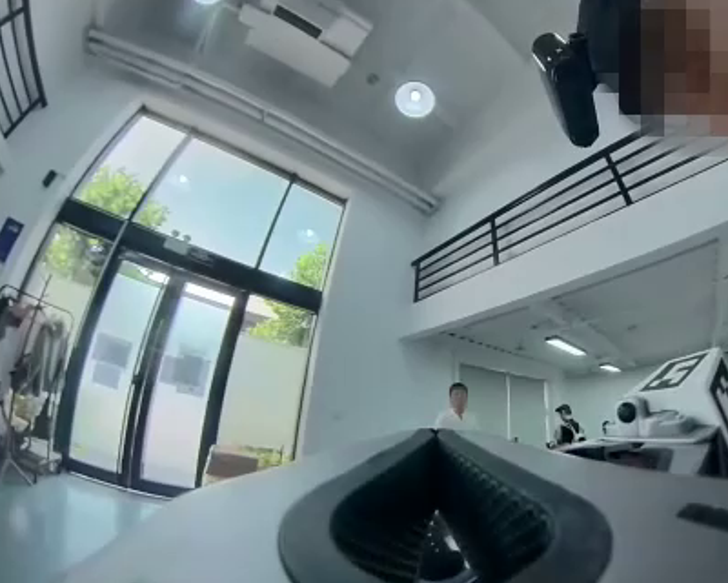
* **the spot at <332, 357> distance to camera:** 3384 mm.
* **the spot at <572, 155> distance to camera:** 2326 mm.
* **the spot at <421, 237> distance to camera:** 4664 mm.
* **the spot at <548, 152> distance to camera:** 2646 mm.
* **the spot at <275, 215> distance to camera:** 3857 mm.
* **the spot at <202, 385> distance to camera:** 2845 mm.
